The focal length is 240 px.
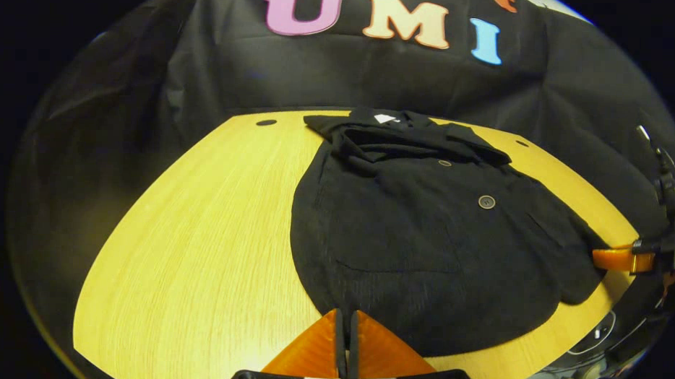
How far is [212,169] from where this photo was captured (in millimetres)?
303

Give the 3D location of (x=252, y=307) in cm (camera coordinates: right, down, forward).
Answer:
(-6.0, 8.8, 12.8)

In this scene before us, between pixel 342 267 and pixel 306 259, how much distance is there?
3.0 centimetres

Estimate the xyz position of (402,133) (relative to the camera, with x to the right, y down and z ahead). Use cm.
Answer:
(9.5, -9.7, 32.3)

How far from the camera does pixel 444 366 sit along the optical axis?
0.289 feet

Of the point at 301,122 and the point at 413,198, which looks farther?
the point at 301,122

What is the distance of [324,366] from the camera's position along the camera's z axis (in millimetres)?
68

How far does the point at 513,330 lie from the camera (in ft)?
0.318

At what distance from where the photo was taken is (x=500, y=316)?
10.9cm

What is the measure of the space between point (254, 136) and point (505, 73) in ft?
3.326

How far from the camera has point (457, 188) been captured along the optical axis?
248 mm

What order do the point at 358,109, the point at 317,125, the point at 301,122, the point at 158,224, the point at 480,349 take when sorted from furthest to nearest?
the point at 358,109
the point at 301,122
the point at 317,125
the point at 158,224
the point at 480,349

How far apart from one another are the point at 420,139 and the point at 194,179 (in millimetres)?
330

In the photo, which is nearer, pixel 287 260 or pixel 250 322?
pixel 250 322

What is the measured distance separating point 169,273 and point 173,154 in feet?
2.378

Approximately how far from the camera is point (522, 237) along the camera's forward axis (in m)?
0.171

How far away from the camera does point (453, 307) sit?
0.122 m

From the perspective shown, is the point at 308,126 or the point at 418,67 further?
the point at 418,67

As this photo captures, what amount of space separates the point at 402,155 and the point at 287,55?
0.645 meters

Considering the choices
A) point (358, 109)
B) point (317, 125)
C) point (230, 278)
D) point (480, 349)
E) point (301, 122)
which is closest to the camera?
point (480, 349)

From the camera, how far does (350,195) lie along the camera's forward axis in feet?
0.777

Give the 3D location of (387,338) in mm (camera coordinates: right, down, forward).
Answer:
(25, 84, 89)

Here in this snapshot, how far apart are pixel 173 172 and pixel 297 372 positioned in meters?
0.369
